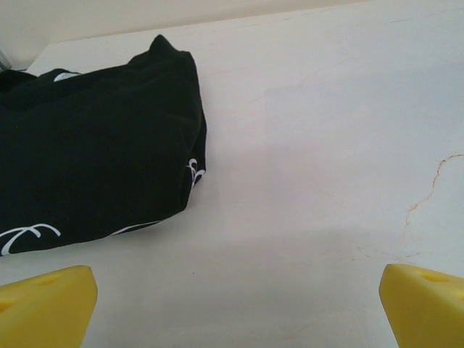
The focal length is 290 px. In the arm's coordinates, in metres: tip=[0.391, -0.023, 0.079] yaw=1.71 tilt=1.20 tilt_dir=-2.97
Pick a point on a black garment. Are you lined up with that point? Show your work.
Black garment: at (102, 148)
Going straight down, the gripper lands at: (249, 333)
Offset right in the image: about -0.081 m
Offset up in the image: about 0.087 m
Image right, in the arm's axes = (cos(yaw), sin(yaw)) = (cos(1.71), sin(1.71)) = (-0.139, 0.990)
Image up, in the arm's axes = (-sin(yaw), cos(yaw)) = (-0.990, -0.139)
Move = offset right * image right + offset up * image up = -0.081 * (-0.139, 0.990) + 0.087 * (-0.990, -0.139) = (-0.075, -0.092) m
New position = tip + move = (0.391, -0.023) + (-0.075, -0.092) = (0.316, -0.115) m
Distance to move = sqrt((-0.075)^2 + (-0.092)^2) = 0.119 m
Lined up (within 0.02 m)? 0.119 >= 0.02, so no
